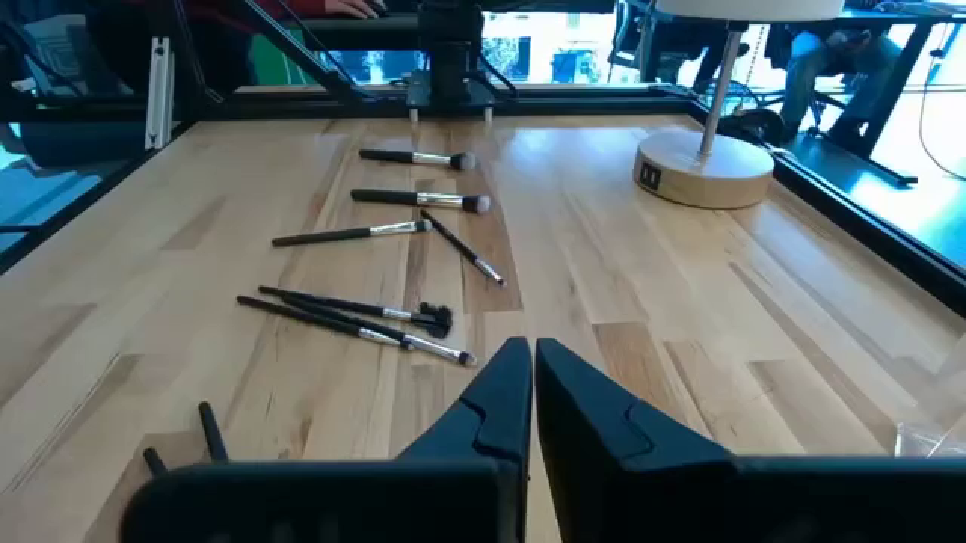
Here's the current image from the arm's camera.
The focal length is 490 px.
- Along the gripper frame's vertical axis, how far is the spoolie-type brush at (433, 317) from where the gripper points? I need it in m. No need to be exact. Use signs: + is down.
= 0.09
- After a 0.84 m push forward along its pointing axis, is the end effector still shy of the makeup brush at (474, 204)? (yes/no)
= no
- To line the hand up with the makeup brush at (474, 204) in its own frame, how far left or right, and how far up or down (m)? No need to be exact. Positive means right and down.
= (-0.03, 0.05)
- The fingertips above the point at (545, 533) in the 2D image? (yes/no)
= yes
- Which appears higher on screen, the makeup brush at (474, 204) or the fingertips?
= the makeup brush at (474, 204)
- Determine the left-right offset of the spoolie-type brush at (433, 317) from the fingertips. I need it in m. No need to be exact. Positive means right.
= -0.05
